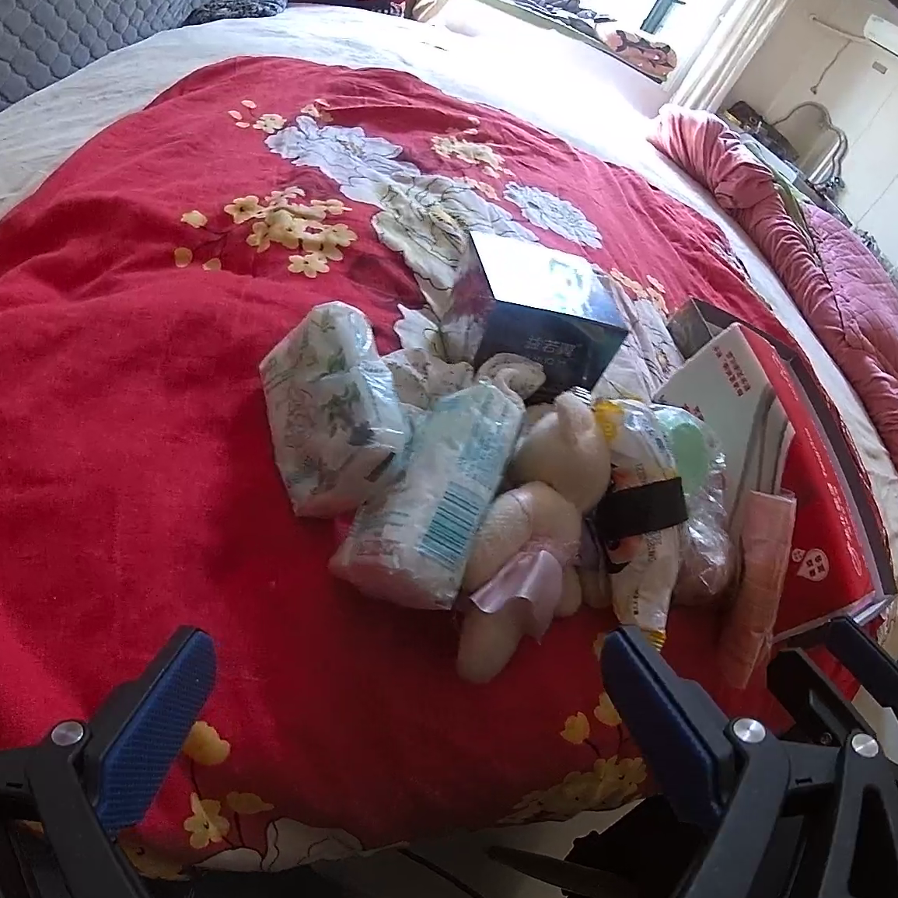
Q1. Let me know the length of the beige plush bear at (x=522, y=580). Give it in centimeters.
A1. Approximately 9.7 centimeters

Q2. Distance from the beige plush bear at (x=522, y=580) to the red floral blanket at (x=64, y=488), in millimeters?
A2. Approximately 173 millimeters

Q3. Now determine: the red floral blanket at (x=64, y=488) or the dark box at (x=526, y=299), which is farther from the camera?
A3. The dark box

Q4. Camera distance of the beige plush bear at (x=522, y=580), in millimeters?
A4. Approximately 147 millimeters

